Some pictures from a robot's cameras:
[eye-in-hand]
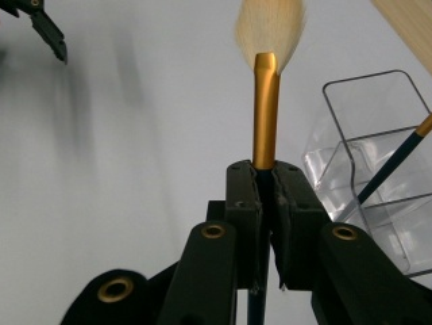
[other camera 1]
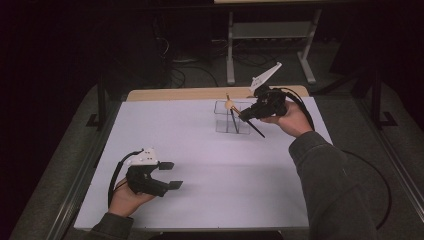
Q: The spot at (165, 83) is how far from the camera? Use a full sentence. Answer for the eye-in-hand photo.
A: The camera sees the spot at (165, 83) at a depth of 13.8 inches.
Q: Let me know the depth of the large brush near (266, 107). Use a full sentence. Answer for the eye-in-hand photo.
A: The camera's distance to the large brush near (266, 107) comes out to 3.6 inches.
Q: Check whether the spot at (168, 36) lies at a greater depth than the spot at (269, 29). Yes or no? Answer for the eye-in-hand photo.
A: yes
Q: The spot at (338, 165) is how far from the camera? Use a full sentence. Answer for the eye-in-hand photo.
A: Looking through the camera, the spot at (338, 165) is about 7.7 inches away.
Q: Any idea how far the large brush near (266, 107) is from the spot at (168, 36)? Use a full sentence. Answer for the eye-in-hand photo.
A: The segment joining the large brush near (266, 107) and the spot at (168, 36) has a length of 13.2 inches.
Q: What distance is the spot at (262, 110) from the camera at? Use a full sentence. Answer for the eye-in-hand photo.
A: Seen from the camera, the spot at (262, 110) lies at a depth of 3.6 inches.
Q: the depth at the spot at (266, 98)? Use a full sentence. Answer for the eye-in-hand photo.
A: Measured from the camera, the spot at (266, 98) is 3.6 inches away.
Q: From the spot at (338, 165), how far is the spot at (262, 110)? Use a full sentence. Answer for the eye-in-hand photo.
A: From the spot at (338, 165) to the spot at (262, 110) it is 4.9 inches.
